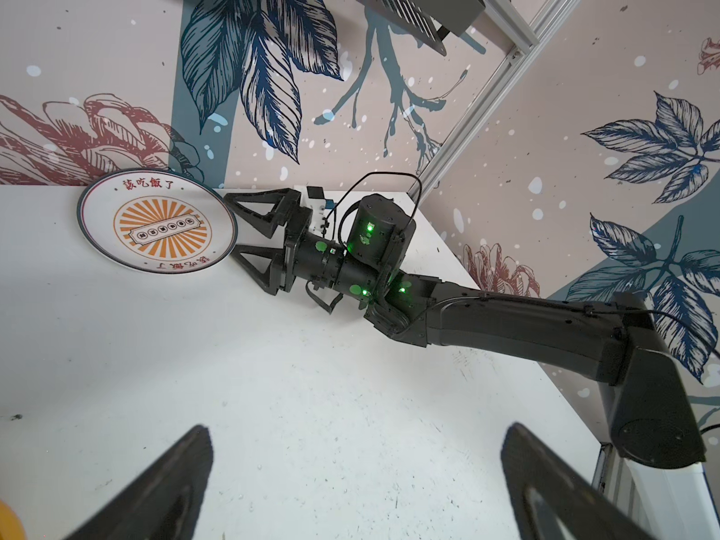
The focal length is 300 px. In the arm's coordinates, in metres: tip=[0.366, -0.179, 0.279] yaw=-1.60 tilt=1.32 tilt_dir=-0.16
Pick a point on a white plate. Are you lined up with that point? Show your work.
White plate: at (154, 220)
Where the gripper would land, going straight down: below the image
Gap right in the image ~ -0.170 m
Gap up in the image ~ 0.304 m
Image right, in the arm's axes = (cos(yaw), sin(yaw)) = (cos(-1.60), sin(-1.60)) = (-0.029, -1.000)
Image up, in the arm's axes = (-sin(yaw), cos(yaw)) = (1.000, -0.029)
Move = gap right * image right + gap up * image up = -0.170 * (-0.029, -1.000) + 0.304 * (1.000, -0.029) = (0.309, 0.161) m
New position = tip + move = (0.366, -0.179) + (0.309, 0.161) = (0.675, -0.018) m
Distance to move = sqrt(0.309**2 + 0.161**2) = 0.348 m
Lined up (within 0.02 m)? 0.348 >= 0.02, so no
